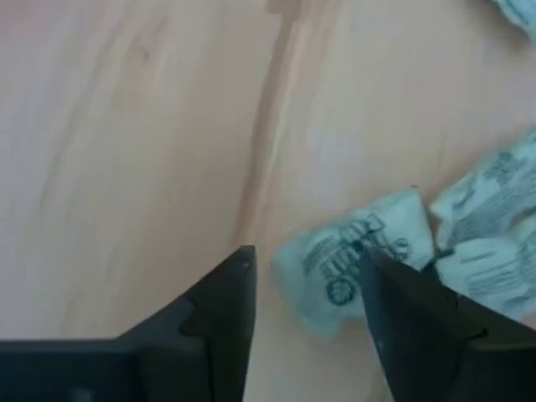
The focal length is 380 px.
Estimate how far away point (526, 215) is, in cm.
12.6
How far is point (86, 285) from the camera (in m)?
0.112
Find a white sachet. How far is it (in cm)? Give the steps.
Location: (314, 262)
Endpoints: (289, 299), (426, 220)
Span in the image = sqrt((426 - 289)^2 + (299 - 220)^2) = 158 px
Actual span ≈ 5.0 cm
Depth = focal length * actual span / span in the image = 380 * 5.0 / 158 = 12.0 cm
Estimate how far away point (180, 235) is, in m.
0.115
